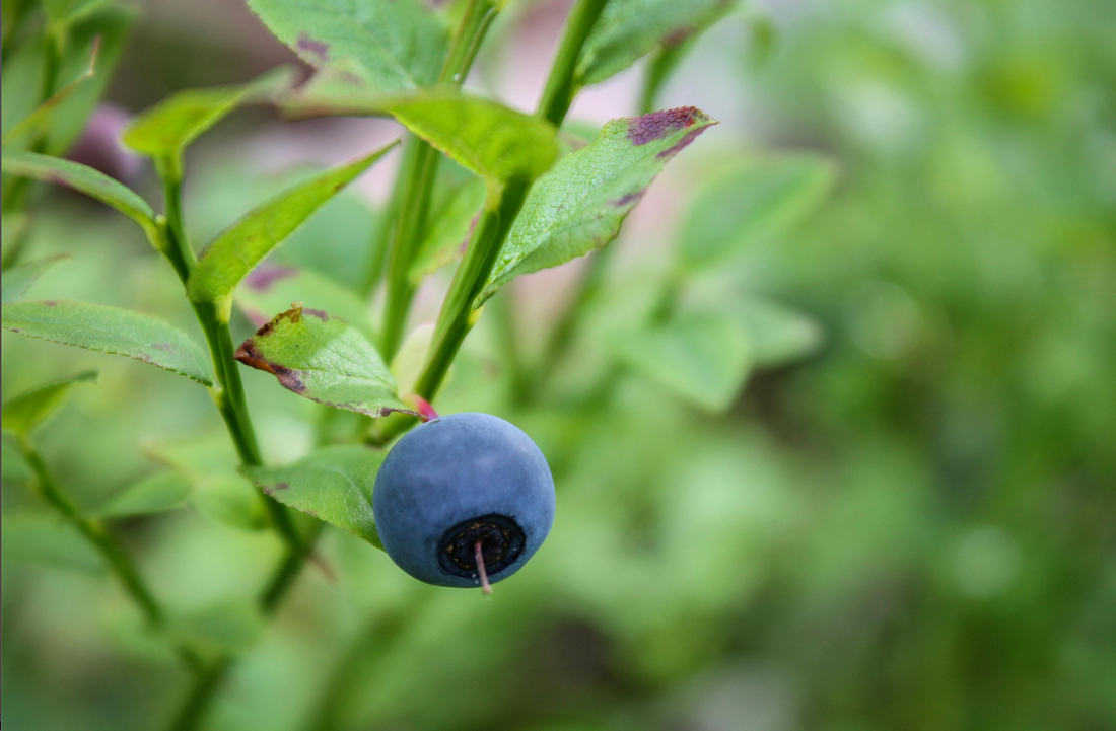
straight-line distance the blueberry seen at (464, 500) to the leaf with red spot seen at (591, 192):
1.5 centimetres.
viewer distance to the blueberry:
5.3 centimetres.
